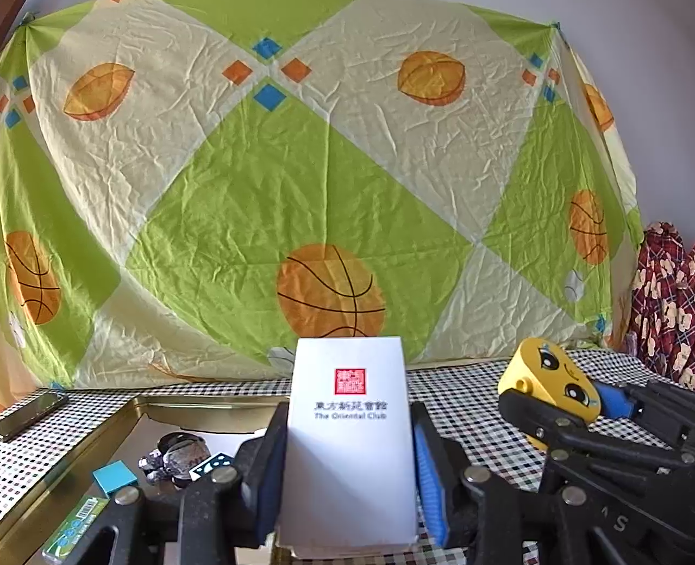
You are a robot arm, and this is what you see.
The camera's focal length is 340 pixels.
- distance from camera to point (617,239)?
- I'd estimate 597 millimeters.
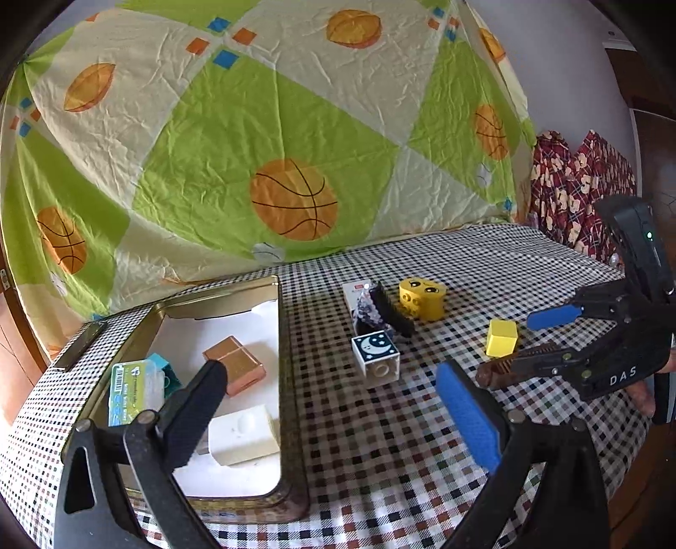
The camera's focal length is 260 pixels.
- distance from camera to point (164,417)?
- I'd estimate 65 millimeters.
